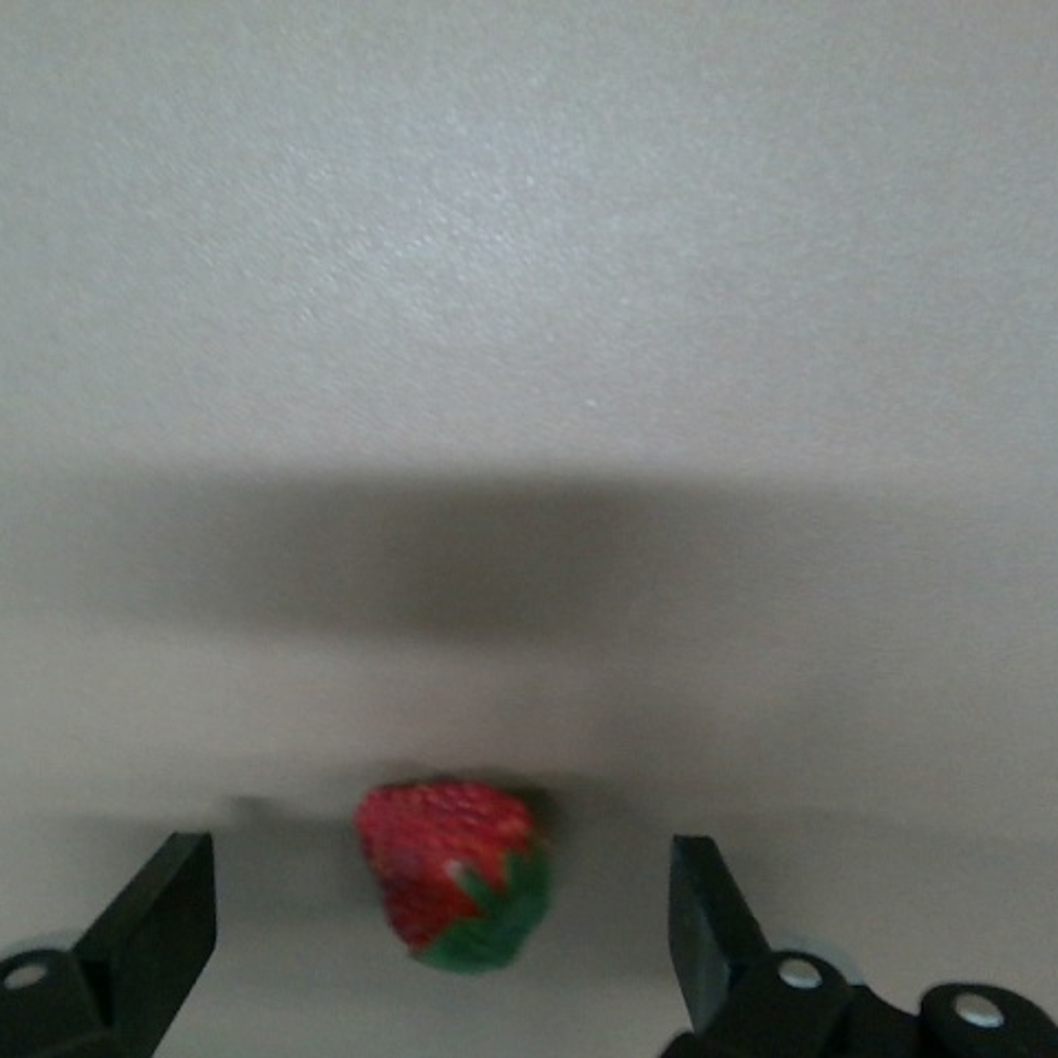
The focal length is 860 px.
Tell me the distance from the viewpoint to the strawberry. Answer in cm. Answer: 14.5
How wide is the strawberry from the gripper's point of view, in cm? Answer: 3.0
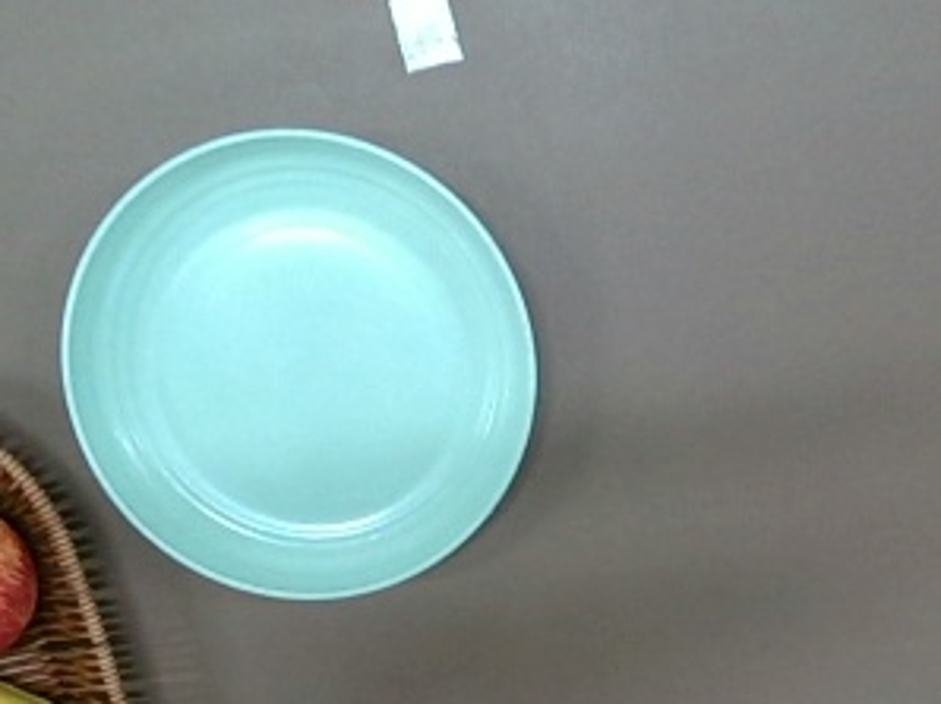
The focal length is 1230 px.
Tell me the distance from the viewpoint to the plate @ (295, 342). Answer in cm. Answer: 53.2
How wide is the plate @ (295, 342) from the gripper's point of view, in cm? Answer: 19.7
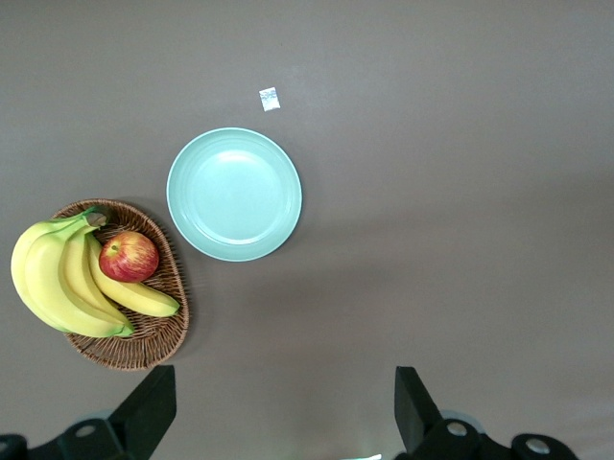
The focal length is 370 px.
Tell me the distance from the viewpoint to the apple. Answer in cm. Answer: 51.3
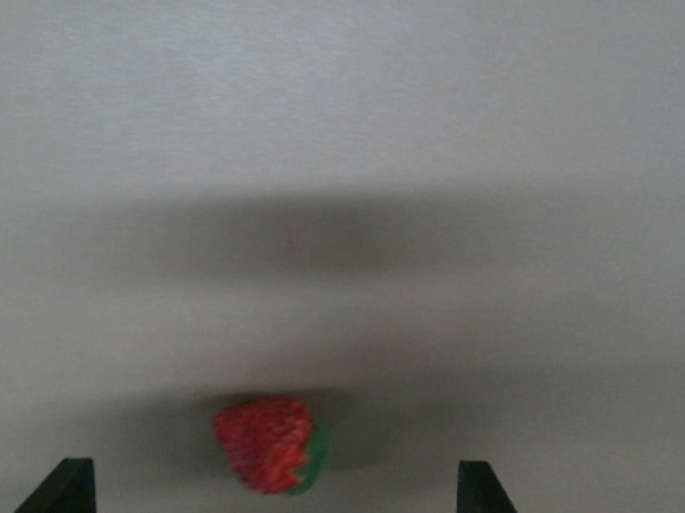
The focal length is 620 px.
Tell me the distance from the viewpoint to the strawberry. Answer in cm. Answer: 19.7
